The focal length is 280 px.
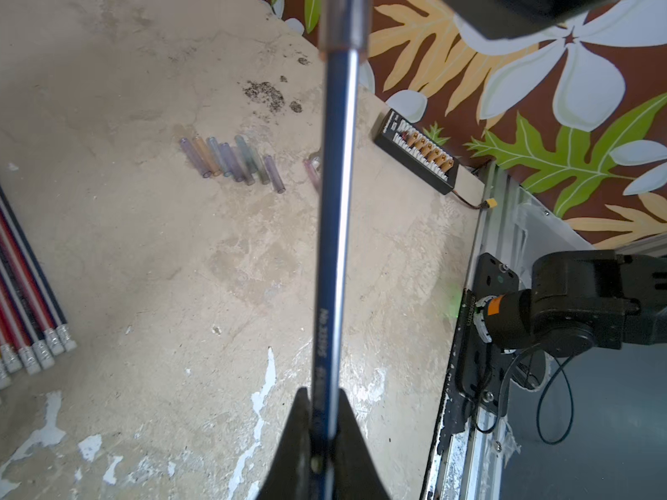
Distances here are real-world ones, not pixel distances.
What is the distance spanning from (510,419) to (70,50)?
2.123ft

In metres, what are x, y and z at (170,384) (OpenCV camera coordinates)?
(-0.137, 0.106, 0.230)

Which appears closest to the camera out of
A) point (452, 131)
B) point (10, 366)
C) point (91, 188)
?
point (10, 366)

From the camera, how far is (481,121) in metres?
0.508

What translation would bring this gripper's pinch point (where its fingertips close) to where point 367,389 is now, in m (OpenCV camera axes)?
(0.040, 0.088, 0.203)

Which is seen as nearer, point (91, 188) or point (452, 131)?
point (91, 188)

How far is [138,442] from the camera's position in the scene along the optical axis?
209 mm

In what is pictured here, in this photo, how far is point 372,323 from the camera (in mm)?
328

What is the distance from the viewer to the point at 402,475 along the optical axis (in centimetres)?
28.4

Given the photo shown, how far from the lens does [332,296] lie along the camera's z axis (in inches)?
2.49

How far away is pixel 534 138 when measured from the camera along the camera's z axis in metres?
0.491

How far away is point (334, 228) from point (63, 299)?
0.275 meters

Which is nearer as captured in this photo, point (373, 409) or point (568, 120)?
point (373, 409)

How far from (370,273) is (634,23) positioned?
42.1 centimetres

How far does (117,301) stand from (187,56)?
0.986ft

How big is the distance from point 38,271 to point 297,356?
0.751 ft

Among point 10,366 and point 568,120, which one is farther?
point 568,120

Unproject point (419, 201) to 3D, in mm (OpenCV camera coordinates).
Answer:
(129, -68, 431)

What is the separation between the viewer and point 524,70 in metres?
0.428

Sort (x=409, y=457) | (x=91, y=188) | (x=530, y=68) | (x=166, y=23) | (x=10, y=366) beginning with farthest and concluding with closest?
(x=530, y=68)
(x=166, y=23)
(x=409, y=457)
(x=91, y=188)
(x=10, y=366)

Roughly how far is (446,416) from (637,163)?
46.8cm

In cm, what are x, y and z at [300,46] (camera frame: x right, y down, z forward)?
(-5.4, -30.8, 44.9)

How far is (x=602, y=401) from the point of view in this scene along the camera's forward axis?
1.426 ft

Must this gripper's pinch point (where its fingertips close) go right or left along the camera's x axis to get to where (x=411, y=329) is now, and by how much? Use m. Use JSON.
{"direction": "right", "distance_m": 0.099}

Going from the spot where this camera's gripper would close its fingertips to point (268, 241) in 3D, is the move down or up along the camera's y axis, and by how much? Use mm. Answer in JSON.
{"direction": "up", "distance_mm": 58}

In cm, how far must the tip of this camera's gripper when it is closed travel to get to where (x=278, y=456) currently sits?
3.1

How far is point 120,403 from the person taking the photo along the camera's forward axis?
21.2 centimetres
